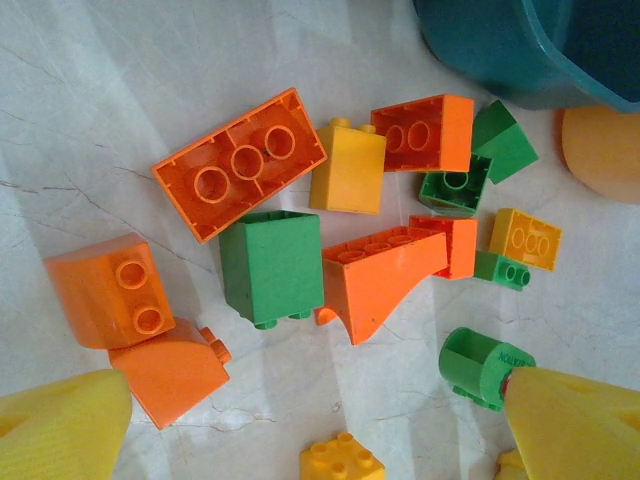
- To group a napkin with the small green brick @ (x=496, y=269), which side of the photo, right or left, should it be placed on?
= right
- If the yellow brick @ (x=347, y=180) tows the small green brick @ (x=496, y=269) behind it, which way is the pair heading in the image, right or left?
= left
